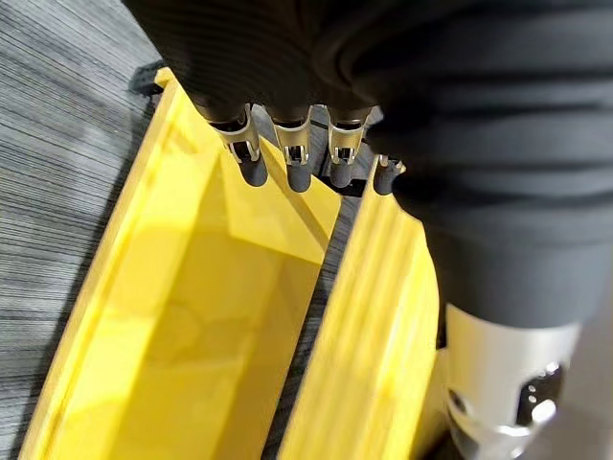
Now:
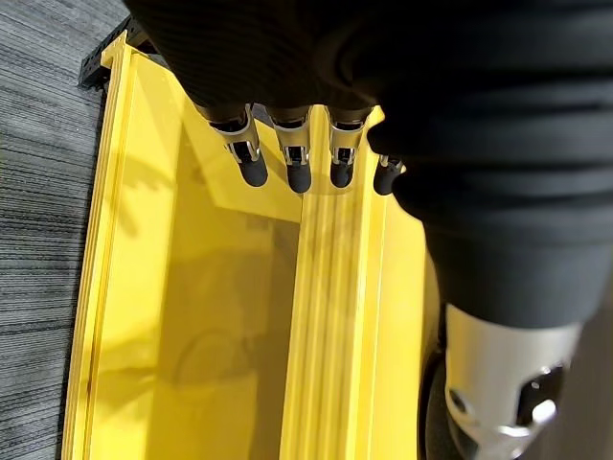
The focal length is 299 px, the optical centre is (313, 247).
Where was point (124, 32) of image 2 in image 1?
hidden
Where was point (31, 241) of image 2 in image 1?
[43, 232]
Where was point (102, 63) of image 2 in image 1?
[156, 81]
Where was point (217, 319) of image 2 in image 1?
[204, 346]
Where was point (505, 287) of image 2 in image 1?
on the gripper
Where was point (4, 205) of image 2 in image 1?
[26, 193]
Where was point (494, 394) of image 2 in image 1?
on the gripper
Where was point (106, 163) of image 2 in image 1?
[137, 180]
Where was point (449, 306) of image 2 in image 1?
on the gripper
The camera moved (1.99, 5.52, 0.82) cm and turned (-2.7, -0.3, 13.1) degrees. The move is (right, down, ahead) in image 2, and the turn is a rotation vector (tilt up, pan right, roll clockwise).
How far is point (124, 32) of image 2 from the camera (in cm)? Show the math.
Match in image 1: hidden, so can't triangulate
Depth by eye ≈ 40.2 cm
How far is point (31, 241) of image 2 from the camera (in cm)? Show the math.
Match in image 1: (43, 232)
Lens distortion: small
With the camera's turn undone = (43, 232) rotated by (2.7, 0.3, -13.1) degrees = (48, 279)
Disparity in y = 279 - 241 = 38 px
Pixels from centre = 279 - 247 = 32 px
Depth = (focal length · move down - pixels from centre · move ahead) / disparity = (299 · 5.52 - 32 · 0.82) / 38 = (1650.48 - 26.24) / 38 = 1624.24 / 38 = 42.7 cm
